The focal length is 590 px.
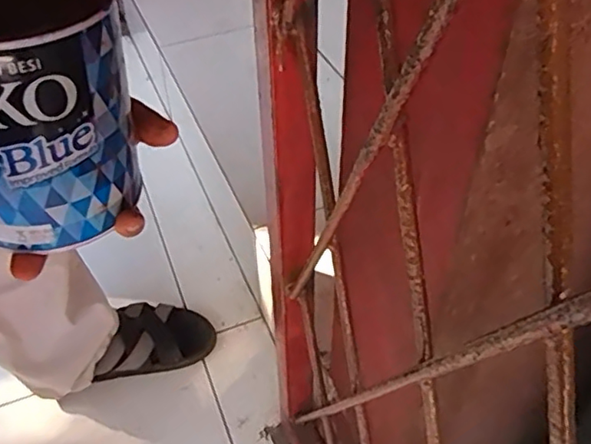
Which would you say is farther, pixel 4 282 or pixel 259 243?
pixel 259 243

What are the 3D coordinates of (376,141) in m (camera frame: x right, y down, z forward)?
(0.039, -0.039, 0.292)

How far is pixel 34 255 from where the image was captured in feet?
1.024

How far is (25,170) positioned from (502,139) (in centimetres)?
23.3

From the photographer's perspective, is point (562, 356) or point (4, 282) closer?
point (562, 356)

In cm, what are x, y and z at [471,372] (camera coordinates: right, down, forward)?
(13.2, 11.3, 45.6)

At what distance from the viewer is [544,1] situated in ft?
0.575

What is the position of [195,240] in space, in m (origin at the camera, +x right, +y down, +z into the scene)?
(-0.191, 0.034, 1.114)

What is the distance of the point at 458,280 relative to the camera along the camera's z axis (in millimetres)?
379

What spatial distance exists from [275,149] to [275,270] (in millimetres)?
159

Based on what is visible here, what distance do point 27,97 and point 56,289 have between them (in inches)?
22.05

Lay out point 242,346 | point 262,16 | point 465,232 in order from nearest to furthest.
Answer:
point 465,232 → point 262,16 → point 242,346

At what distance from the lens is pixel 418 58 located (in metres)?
0.232

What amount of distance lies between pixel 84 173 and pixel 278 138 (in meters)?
0.180

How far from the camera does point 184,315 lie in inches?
37.49

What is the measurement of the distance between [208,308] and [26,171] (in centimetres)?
75.2

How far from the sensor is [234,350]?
3.124 feet

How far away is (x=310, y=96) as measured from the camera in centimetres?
39.7

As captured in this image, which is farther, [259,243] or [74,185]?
[259,243]

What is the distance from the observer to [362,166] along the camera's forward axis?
0.316m

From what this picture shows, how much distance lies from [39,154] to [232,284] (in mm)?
789

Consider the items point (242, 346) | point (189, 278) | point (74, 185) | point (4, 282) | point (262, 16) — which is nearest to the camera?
point (74, 185)

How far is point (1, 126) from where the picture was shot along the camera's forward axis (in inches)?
10.19
